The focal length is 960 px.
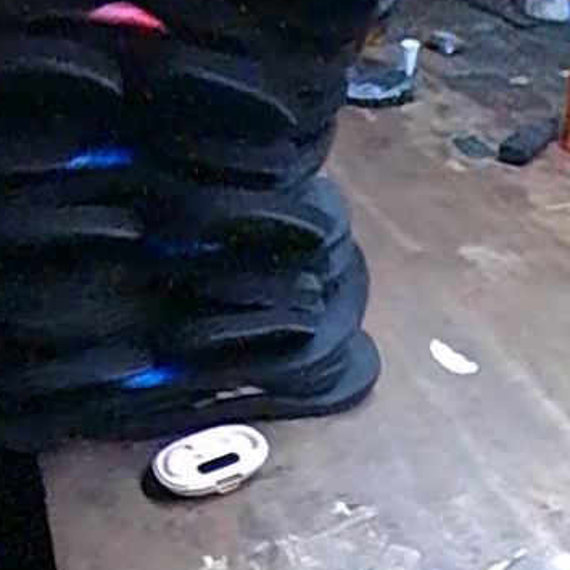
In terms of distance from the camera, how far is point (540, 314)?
672 millimetres

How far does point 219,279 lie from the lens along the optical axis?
510 mm

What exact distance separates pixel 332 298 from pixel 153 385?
0.368ft

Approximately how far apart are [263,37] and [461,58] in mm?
649

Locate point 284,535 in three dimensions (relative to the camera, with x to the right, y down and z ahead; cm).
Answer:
(0.0, 13.2, 49.9)

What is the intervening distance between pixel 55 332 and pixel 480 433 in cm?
25.4

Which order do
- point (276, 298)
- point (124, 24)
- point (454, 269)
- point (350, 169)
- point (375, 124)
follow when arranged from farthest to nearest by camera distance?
point (375, 124), point (350, 169), point (454, 269), point (276, 298), point (124, 24)

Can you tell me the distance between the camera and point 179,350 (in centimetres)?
51.8

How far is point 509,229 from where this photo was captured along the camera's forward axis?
0.76 meters

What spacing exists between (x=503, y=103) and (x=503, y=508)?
53.8 cm

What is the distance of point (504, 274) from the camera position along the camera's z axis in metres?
0.72

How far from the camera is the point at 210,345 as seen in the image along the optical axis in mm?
517

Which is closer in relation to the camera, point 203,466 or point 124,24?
point 124,24

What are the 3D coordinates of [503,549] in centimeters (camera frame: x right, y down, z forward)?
(11.4, 13.8, 49.0)

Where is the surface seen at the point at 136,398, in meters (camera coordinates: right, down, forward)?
(-0.084, 0.064, 0.535)

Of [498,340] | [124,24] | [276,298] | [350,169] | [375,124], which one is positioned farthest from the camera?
[375,124]

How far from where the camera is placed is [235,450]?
53.4 cm

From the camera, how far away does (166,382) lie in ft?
1.73

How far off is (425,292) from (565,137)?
0.886 ft

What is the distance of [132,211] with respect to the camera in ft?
1.58

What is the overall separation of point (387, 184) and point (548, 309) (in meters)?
0.20

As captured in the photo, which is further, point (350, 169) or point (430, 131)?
point (430, 131)

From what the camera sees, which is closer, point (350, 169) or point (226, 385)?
point (226, 385)
